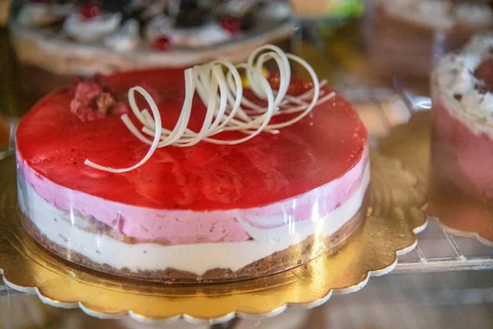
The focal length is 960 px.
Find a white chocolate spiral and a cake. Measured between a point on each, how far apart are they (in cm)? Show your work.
White chocolate spiral: pixel (225, 104), depth ~ 64.8 cm
Cake: pixel (194, 174), depth ~ 62.8 cm
Gap in the image plane ~ 5.1 cm
Depth gap = 64.8 - 62.8 = 2.0 cm
Total distance = sqrt(gap in the image plane**2 + depth gap**2) = sqrt(5.1**2 + 2.0**2) = 5.5 cm
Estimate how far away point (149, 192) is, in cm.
61.2
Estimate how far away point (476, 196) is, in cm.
71.7
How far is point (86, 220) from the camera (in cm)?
61.9
